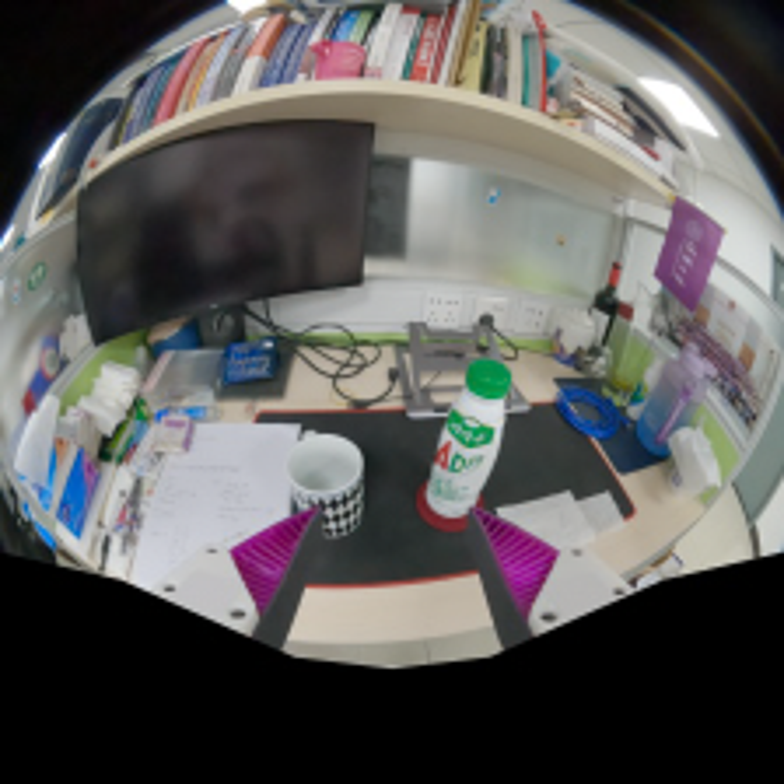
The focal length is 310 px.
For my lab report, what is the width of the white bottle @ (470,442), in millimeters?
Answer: ~54 mm.
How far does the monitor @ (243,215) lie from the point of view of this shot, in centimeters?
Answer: ~38.4 cm.
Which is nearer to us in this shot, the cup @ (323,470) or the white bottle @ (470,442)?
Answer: The white bottle.
